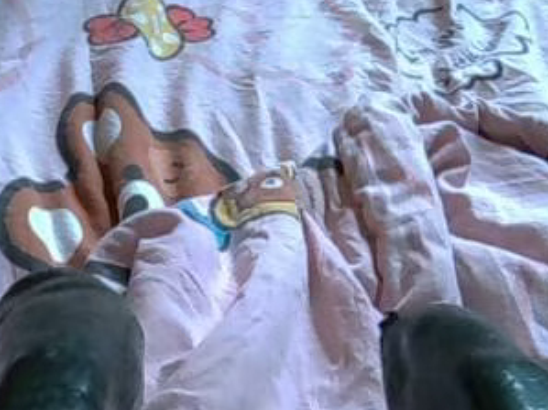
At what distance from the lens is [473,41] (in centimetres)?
65.3

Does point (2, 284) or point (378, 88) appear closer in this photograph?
point (2, 284)

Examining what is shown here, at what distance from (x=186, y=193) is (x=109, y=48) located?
161mm

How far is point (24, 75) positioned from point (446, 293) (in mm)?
329

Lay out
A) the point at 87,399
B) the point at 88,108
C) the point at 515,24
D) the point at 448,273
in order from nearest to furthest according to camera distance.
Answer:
the point at 87,399 < the point at 448,273 < the point at 88,108 < the point at 515,24

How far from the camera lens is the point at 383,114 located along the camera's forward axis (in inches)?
17.46

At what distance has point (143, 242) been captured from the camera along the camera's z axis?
1.134ft

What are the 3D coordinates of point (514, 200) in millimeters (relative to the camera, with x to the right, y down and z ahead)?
(139, -1, 435)

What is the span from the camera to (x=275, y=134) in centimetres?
52.2

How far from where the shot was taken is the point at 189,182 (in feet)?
1.550

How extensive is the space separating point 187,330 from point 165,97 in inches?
10.50

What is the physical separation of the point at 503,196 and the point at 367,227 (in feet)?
0.327

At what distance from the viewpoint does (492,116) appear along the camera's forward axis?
0.490 metres

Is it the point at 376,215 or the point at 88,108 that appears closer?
the point at 376,215

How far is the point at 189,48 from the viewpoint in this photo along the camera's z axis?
585 millimetres

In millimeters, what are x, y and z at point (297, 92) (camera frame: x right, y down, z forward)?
(16, -83, 563)

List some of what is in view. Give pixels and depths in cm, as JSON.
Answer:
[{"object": "pink blanket", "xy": [253, 132], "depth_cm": 52.0}]

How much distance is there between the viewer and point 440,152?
1.500 ft
